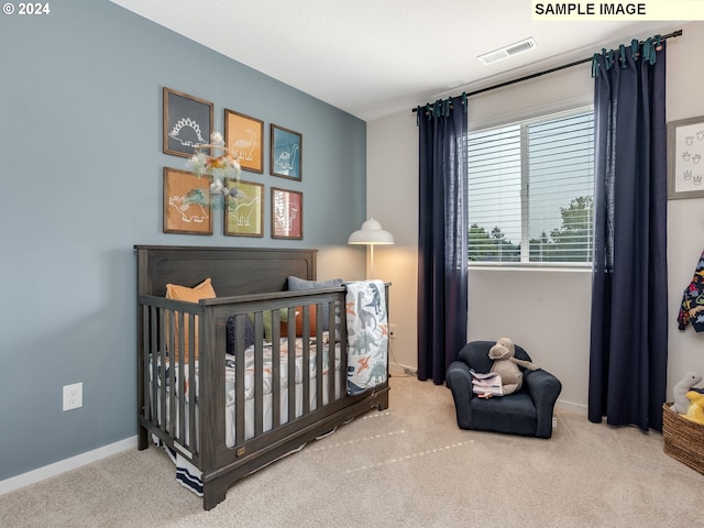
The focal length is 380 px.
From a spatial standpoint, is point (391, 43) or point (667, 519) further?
point (391, 43)

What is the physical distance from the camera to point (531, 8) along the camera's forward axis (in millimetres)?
2014

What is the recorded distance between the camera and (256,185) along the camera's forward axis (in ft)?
8.75

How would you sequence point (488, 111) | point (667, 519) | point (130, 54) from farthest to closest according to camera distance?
1. point (488, 111)
2. point (130, 54)
3. point (667, 519)

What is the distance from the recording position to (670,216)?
221 centimetres

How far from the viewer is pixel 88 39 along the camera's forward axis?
74.1 inches

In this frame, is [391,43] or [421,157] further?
[421,157]

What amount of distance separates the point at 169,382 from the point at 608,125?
9.45 feet

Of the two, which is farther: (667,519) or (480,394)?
(480,394)

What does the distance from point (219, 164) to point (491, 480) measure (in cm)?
218

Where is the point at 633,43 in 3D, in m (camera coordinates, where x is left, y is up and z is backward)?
(-1.66, 1.30, -2.23)

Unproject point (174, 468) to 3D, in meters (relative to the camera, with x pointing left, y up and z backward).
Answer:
(0.89, -1.02, -1.88)

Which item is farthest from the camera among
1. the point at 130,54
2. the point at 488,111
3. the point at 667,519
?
the point at 488,111

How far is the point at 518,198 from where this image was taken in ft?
9.34

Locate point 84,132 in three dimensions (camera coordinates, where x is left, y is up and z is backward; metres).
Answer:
(1.33, 0.65, -1.88)

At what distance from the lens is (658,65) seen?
219 cm

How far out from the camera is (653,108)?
7.23 feet

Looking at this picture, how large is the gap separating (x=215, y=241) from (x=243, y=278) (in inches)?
12.0

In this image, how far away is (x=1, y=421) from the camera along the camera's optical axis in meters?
1.66

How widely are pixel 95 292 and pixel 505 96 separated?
9.80 ft

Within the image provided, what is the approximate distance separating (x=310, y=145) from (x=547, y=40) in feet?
5.81

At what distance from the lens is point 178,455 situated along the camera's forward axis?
5.77ft

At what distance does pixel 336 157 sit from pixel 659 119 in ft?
7.37
